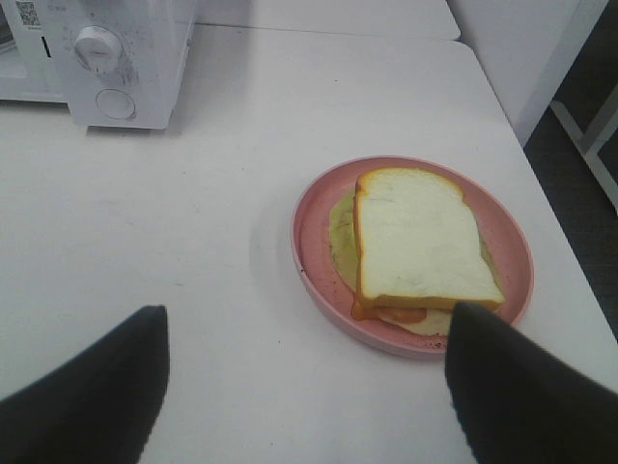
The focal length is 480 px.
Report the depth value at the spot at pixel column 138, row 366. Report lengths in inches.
3.9 in
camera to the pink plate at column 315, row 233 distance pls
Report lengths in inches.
17.2 in
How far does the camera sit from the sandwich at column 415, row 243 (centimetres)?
38.6 cm
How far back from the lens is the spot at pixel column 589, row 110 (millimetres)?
1889 mm
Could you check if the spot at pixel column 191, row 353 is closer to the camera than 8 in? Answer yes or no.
no
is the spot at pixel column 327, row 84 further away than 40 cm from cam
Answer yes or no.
yes
